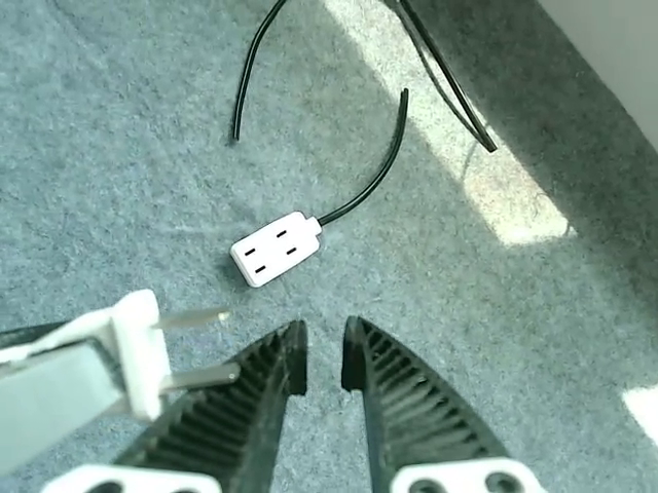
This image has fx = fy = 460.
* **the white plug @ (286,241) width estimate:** 1.1 in.
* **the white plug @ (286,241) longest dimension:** 2.3 in.
